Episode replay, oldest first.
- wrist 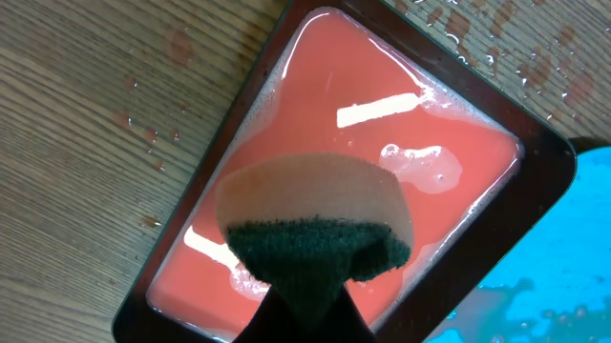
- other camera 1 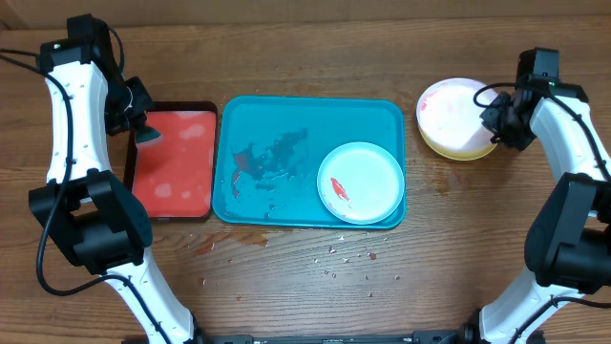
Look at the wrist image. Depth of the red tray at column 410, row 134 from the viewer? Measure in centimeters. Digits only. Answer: 20.4
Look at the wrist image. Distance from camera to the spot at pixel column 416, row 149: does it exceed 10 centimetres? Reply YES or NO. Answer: YES
